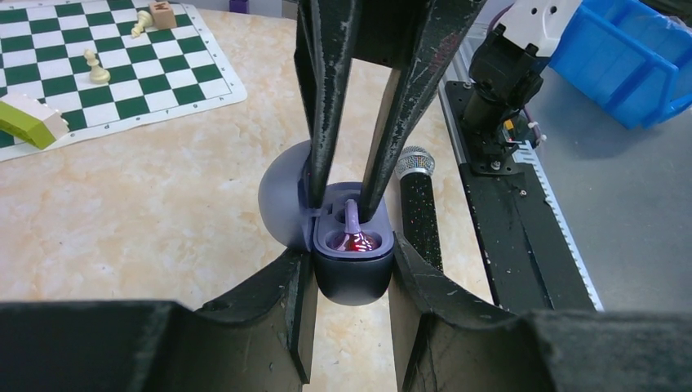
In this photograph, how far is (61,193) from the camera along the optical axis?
385mm

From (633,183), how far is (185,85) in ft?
2.25

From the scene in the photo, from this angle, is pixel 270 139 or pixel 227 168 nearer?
pixel 227 168

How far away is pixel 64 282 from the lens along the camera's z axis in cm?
33.5

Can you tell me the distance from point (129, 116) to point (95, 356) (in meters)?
0.52

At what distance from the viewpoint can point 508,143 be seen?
0.52 meters

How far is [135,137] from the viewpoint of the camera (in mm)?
444

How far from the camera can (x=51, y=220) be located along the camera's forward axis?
1.202 ft

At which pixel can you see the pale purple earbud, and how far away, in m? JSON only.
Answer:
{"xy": [351, 221], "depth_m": 0.119}

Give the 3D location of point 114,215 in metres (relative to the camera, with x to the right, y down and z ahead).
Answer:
(-0.258, 0.021, 0.381)

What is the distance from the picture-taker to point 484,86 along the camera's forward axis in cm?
47.1

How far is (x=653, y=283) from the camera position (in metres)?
0.43

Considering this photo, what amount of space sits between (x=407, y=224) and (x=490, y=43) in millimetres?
248

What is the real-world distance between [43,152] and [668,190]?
85.8cm

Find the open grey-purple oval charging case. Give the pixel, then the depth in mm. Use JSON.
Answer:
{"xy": [351, 281], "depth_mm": 110}

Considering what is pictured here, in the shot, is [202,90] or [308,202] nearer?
[308,202]

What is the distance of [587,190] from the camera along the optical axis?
1.667 feet

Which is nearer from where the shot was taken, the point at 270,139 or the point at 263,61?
the point at 270,139

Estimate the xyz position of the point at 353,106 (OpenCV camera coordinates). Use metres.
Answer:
(0.003, -0.137, 0.540)
